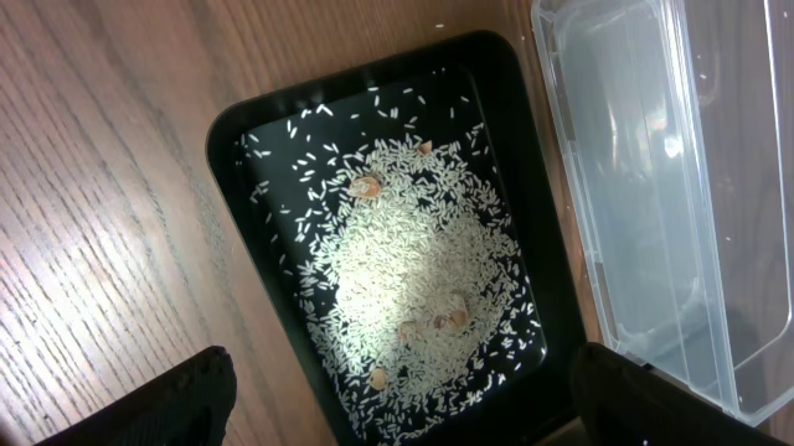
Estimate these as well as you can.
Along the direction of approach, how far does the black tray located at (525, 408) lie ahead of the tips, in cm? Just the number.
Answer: 15.5
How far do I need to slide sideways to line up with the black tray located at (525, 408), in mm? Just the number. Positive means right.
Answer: 101
